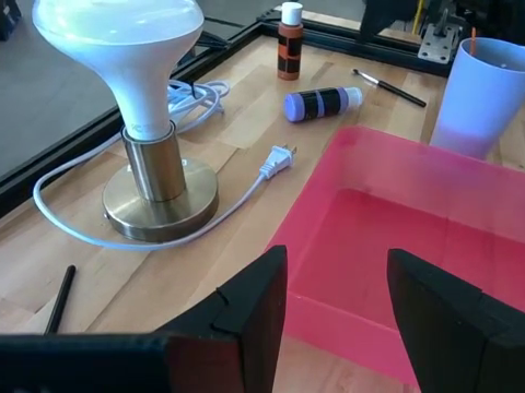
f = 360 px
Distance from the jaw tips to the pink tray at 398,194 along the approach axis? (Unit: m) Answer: About 0.231 meters along the axis.
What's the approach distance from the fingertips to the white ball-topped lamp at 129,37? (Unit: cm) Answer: It's 11.1 centimeters.
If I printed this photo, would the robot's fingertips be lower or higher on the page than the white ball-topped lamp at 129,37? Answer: The robot's fingertips are lower in the photo.
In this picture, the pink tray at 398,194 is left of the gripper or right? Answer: My answer: right.
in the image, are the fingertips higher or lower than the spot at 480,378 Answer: In the image, the fingertips appear higher than the spot at 480,378.
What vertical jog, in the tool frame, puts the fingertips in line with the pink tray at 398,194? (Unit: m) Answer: The up/down move of the end effector in its own frame that lines it up with the pink tray at 398,194 is 0.058 meters down.
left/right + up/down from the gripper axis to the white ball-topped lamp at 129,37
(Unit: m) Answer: It's 0.106 meters to the left and 0.073 meters up.
